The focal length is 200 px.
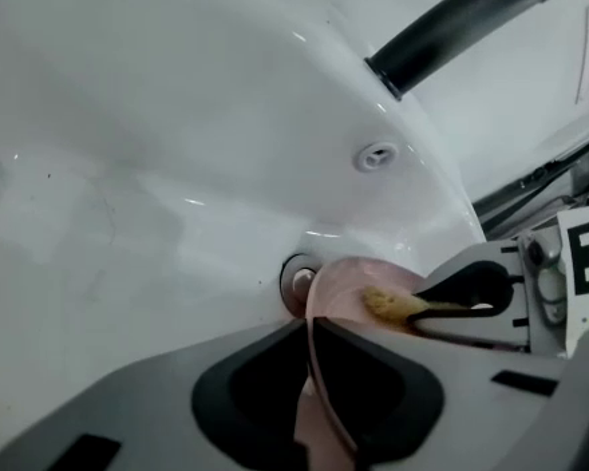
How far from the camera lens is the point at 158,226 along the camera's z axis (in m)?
0.109

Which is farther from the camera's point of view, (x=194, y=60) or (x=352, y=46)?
(x=352, y=46)

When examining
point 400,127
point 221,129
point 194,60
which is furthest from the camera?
point 400,127

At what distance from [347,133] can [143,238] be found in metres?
0.138

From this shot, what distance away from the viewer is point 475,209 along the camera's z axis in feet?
1.561

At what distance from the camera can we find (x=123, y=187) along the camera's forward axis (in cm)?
9.6

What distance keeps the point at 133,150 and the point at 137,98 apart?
3.1 centimetres

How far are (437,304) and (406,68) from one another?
0.210 metres

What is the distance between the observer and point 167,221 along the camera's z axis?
4.46 inches

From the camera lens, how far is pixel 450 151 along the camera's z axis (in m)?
0.294

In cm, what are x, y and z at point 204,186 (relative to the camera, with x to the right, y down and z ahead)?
(-5.9, -3.1, 12.4)

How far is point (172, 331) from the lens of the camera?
0.334 ft

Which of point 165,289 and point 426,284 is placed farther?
point 426,284

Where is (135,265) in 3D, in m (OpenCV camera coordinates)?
(-0.088, 0.018, 0.096)

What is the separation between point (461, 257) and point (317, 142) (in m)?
0.178

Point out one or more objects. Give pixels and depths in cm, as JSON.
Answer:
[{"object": "sponge", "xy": [383, 304], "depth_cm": 16.6}, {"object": "drain", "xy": [297, 277], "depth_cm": 17.4}]

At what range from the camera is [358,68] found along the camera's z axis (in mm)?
98

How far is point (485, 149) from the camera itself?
28.9 cm
